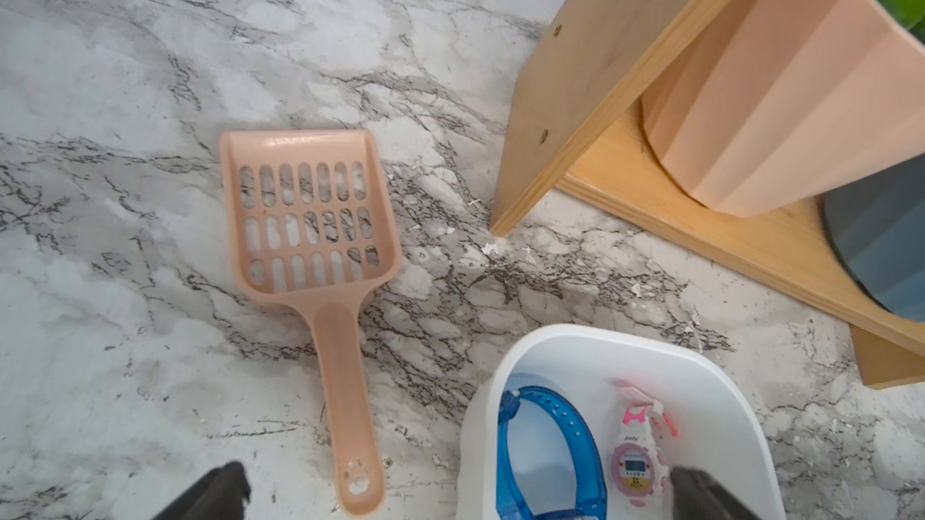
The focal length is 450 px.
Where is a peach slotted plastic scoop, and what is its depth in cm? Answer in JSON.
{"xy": [317, 252], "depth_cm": 26.2}
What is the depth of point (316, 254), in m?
0.26
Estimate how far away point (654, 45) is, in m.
0.18
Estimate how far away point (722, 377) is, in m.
0.25
